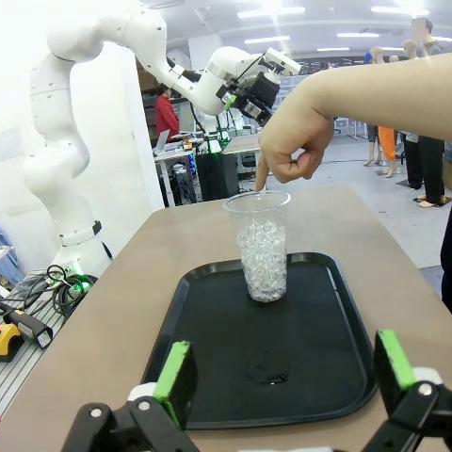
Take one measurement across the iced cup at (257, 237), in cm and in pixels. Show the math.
Actual span: about 15.0 cm
Endpoints: (257, 192), (257, 300)
Apparent span = 300 - 192 = 108 px
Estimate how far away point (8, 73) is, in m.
1.615
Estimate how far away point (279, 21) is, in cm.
485.8
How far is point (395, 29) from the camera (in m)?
5.007
